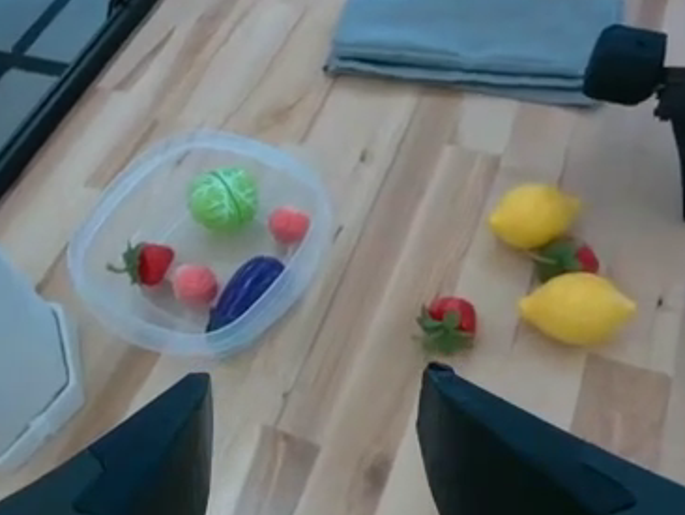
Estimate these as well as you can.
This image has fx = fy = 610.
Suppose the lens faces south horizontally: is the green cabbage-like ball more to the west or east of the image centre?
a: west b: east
b
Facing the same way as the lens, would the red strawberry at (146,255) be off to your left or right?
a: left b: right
a
